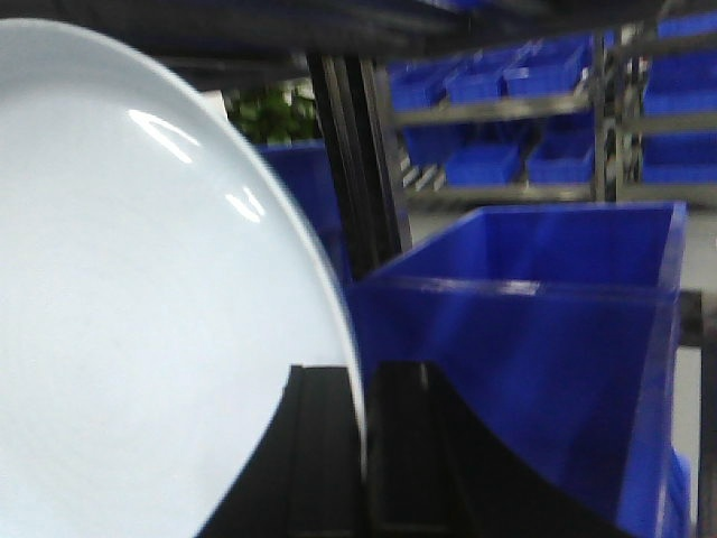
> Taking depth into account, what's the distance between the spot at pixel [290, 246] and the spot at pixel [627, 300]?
45.9 centimetres
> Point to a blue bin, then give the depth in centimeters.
[527, 337], 57.4 centimetres
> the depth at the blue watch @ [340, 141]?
no blue watch in view
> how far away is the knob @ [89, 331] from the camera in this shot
knob not found
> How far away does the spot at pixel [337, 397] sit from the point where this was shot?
10.6 centimetres
